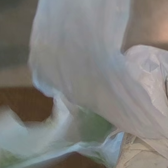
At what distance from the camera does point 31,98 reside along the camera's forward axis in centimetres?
84.0

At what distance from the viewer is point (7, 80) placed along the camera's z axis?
876 mm

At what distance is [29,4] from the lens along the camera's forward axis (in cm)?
96.9

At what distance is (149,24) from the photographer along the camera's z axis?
85.7 cm

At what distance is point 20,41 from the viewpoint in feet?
3.017

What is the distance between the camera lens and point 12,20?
0.956 m
